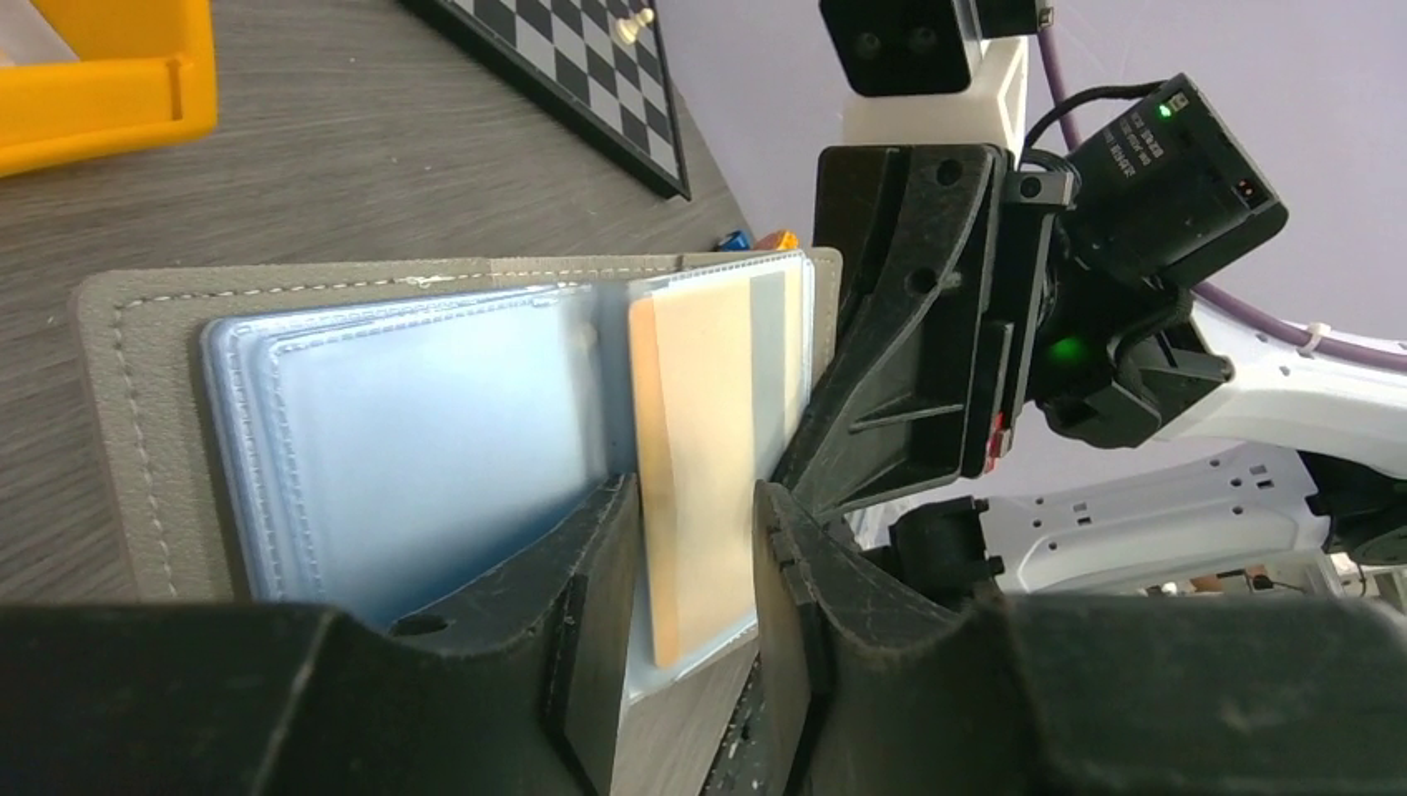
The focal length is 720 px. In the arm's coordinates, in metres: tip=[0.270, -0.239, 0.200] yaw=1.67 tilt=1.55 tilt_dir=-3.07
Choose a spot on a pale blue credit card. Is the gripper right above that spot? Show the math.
Pale blue credit card: at (415, 446)
Going straight down, the gripper lands at: (670, 495)
Error right in the picture ~ -0.055 m
Error up in the picture ~ -0.015 m (measured in the arm's xy plane; from this camera angle, the point appears above the landing spot)
Picture right, in the arm's axes = (cos(yaw), sin(yaw)) = (cos(1.67), sin(1.67)) = (-0.099, 0.995)
Picture up, in the arm's axes = (-sin(yaw), cos(yaw)) = (-0.995, -0.099)
Move = error right * picture right + error up * picture up = -0.055 * (-0.099, 0.995) + (-0.015) * (-0.995, -0.099) = (0.020, -0.053) m
Target = tip + move = (0.270, -0.239) + (0.020, -0.053) = (0.290, -0.292) m
Distance to move = sqrt(0.020**2 + (-0.053)**2) = 0.057 m
Lined up (within 0.02 m)? 0.057 >= 0.02, so no
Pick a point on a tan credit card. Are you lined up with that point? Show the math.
Tan credit card: at (707, 433)
Going straight down, the gripper lands at: (670, 495)
Error right in the picture ~ 0.003 m
Error up in the picture ~ 0.015 m
Picture right, in the arm's axes = (cos(yaw), sin(yaw)) = (cos(1.67), sin(1.67)) = (-0.099, 0.995)
Picture up, in the arm's axes = (-sin(yaw), cos(yaw)) = (-0.995, -0.099)
Move = error right * picture right + error up * picture up = 0.003 * (-0.099, 0.995) + 0.015 * (-0.995, -0.099) = (-0.015, 0.002) m
Target = tip + move = (0.270, -0.239) + (-0.015, 0.002) = (0.255, -0.237) m
Distance to move = sqrt((-0.015)**2 + 0.002**2) = 0.015 m
Lined up (within 0.02 m)? 0.015 < 0.02, so yes
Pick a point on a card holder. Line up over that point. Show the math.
Card holder: at (135, 433)
Going straight down, the gripper lands at: (670, 495)
Error right in the picture ~ -0.086 m
Error up in the picture ~ -0.027 m (measured in the arm's xy plane; from this camera angle, the point appears above the landing spot)
Picture right, in the arm's axes = (cos(yaw), sin(yaw)) = (cos(1.67), sin(1.67)) = (-0.099, 0.995)
Picture up, in the arm's axes = (-sin(yaw), cos(yaw)) = (-0.995, -0.099)
Move = error right * picture right + error up * picture up = -0.086 * (-0.099, 0.995) + (-0.027) * (-0.995, -0.099) = (0.035, -0.083) m
Target = tip + move = (0.270, -0.239) + (0.035, -0.083) = (0.305, -0.322) m
Distance to move = sqrt(0.035**2 + (-0.083)**2) = 0.090 m
Lined up before the move (within 0.02 m)? 0.090 >= 0.02, so no
